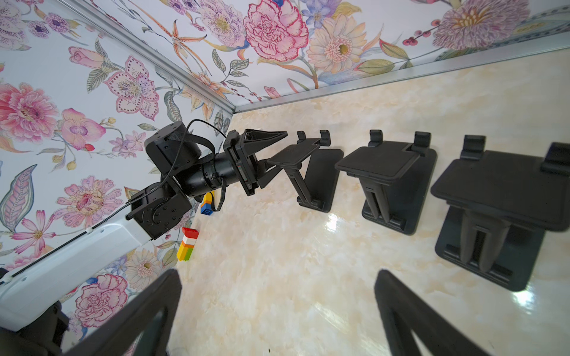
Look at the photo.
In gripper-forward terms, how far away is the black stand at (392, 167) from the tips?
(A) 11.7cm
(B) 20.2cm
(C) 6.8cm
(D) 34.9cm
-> (A) 11.7cm
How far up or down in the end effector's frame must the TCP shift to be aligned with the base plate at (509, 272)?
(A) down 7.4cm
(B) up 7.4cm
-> (A) down 7.4cm
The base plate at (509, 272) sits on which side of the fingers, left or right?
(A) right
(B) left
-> (A) right
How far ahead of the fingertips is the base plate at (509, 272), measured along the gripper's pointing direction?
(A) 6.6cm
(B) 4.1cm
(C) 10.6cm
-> (A) 6.6cm
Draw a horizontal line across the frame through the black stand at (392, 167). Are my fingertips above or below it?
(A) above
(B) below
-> (B) below
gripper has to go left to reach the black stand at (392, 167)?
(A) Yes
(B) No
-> (B) No
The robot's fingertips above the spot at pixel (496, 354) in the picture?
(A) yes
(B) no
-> (A) yes
